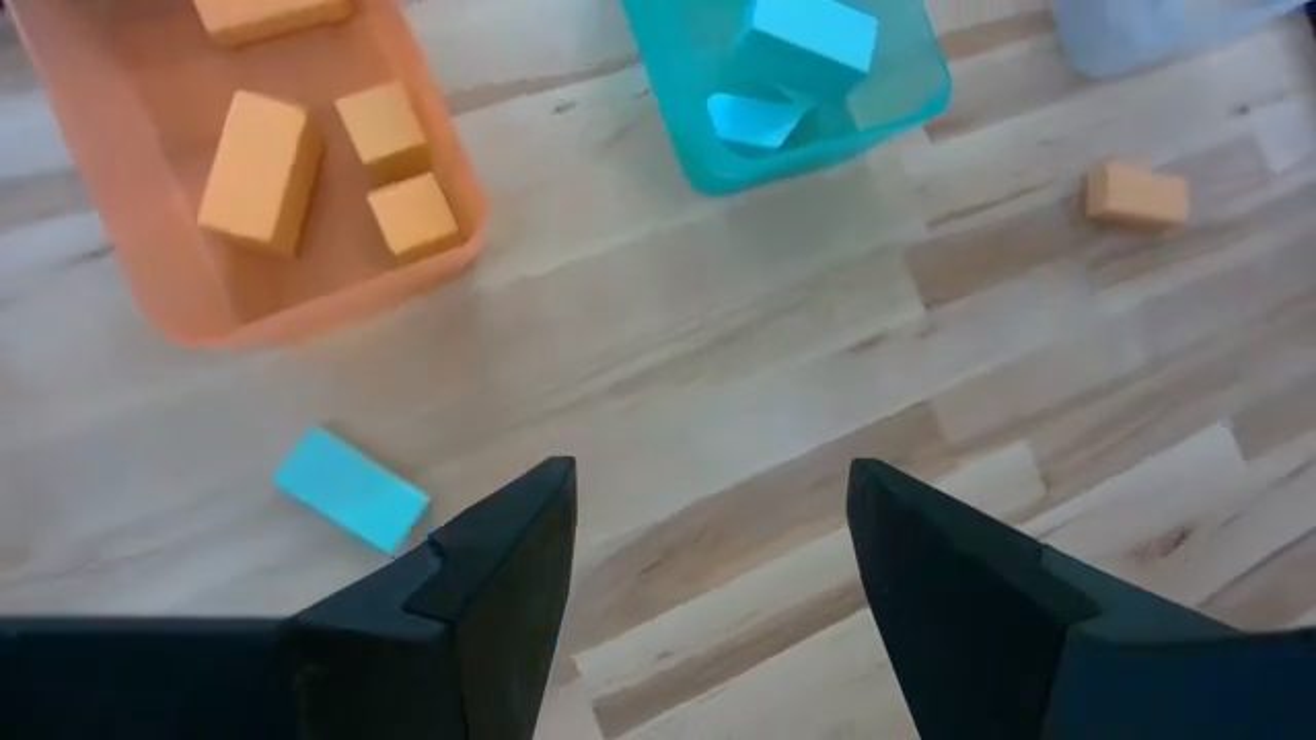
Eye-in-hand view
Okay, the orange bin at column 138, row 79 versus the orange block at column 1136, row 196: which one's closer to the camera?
the orange bin
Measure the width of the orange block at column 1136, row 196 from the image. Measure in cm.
about 3.7 cm
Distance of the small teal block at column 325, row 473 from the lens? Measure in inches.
about 11.2 in
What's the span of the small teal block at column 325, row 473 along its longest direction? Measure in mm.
about 59 mm
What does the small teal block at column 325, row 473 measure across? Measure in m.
about 0.029 m
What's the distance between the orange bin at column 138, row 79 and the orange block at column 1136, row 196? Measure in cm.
about 53.0 cm
